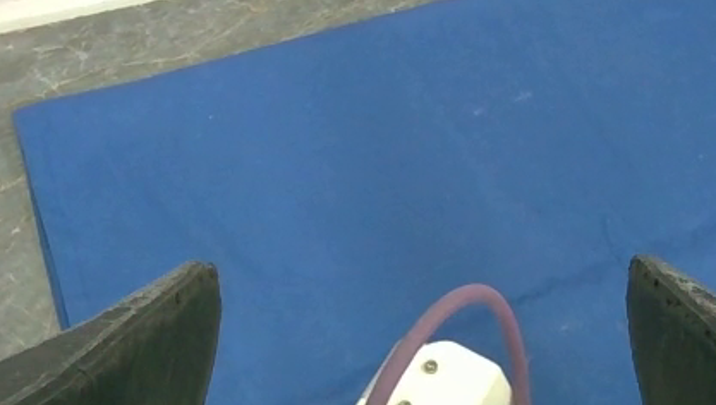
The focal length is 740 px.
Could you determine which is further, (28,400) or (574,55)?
(574,55)

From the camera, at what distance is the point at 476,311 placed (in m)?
0.503

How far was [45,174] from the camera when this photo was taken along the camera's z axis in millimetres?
553

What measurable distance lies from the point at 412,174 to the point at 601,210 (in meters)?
0.147

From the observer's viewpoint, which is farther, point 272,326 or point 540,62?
point 540,62

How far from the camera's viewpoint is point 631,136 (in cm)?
59.2

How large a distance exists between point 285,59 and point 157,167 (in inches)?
5.60

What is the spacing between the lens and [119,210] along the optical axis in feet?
1.768

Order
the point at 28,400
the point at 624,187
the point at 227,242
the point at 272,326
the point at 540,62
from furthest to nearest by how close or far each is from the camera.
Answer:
the point at 540,62 → the point at 624,187 → the point at 227,242 → the point at 272,326 → the point at 28,400

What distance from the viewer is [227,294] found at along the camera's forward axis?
506 mm

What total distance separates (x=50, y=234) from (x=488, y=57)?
1.212 ft

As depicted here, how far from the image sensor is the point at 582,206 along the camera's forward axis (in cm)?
55.3

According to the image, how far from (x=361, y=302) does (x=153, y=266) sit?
5.58 inches

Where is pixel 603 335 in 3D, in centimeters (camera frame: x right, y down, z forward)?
(16.8, 9.1, 49.5)

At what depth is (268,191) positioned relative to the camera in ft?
1.811

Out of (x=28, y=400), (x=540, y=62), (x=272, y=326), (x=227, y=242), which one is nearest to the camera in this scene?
(x=28, y=400)

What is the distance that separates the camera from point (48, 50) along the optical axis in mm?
625

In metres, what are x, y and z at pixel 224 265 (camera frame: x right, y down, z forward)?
(-0.090, 0.042, 0.518)

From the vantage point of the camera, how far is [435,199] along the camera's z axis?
0.552 m

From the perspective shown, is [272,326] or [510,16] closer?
[272,326]

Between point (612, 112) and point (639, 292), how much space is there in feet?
1.663

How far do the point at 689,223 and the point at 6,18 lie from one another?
578 millimetres

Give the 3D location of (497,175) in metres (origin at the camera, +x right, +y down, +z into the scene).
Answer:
(0.108, -0.021, 0.565)
